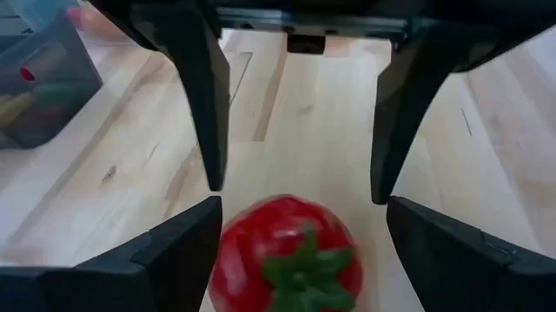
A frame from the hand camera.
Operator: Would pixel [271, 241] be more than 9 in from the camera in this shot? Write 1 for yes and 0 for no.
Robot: 0
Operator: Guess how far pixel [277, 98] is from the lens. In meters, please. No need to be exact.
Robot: I'd say 0.28 m.
